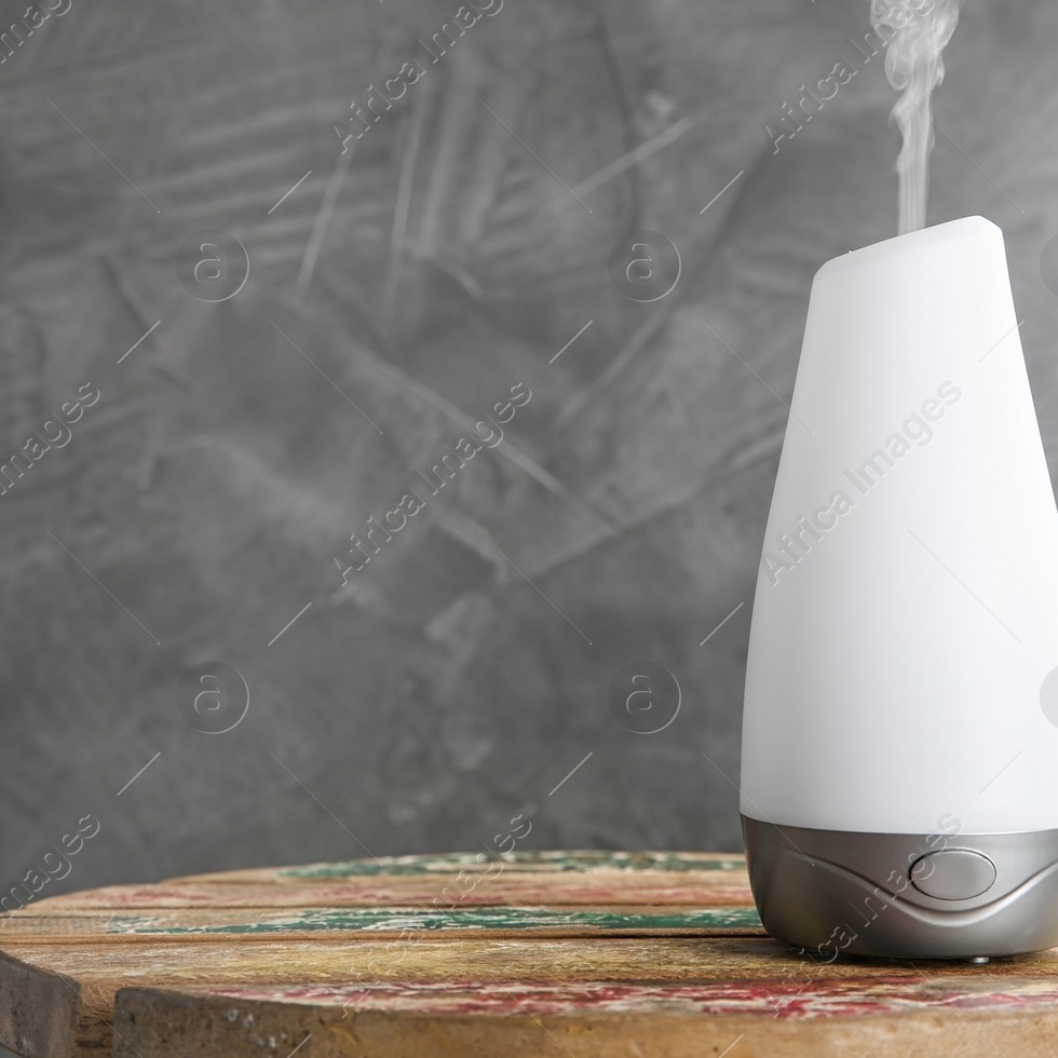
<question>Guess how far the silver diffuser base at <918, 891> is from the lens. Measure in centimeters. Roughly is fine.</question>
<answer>approx. 51 centimeters</answer>
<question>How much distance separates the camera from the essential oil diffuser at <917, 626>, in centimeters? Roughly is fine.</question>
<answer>approx. 53 centimeters</answer>
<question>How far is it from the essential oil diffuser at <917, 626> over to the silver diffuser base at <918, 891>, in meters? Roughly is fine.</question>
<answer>approx. 0.07 meters</answer>
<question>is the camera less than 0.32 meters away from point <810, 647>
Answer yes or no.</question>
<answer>no</answer>
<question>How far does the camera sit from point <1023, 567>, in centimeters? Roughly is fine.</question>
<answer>approx. 53 centimeters</answer>
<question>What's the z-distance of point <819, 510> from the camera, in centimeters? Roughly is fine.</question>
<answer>approx. 55 centimeters</answer>
